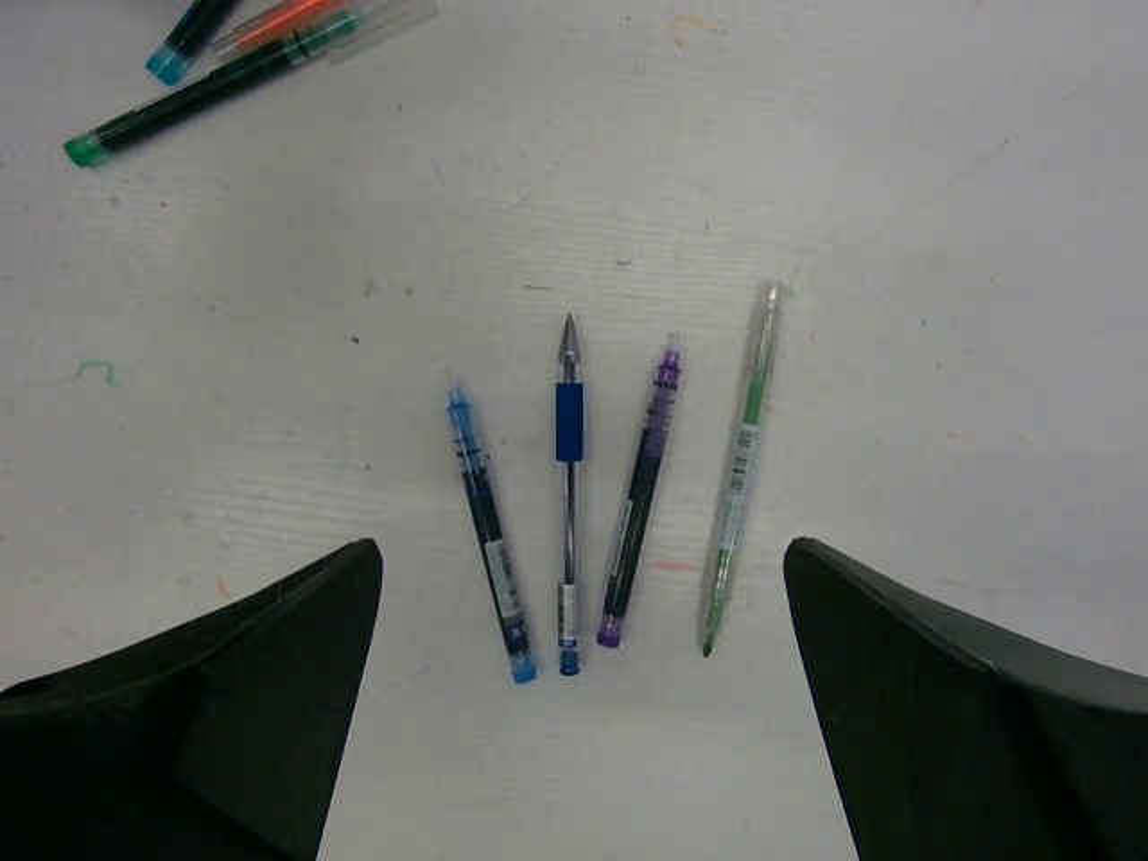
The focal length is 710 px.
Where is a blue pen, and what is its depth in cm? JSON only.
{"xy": [472, 461], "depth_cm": 26.3}
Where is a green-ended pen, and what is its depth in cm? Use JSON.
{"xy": [727, 537], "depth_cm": 26.6}
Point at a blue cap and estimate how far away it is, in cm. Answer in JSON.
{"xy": [165, 63], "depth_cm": 24.4}
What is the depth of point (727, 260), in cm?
26.3
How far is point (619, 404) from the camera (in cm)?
26.8
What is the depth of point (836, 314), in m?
0.267
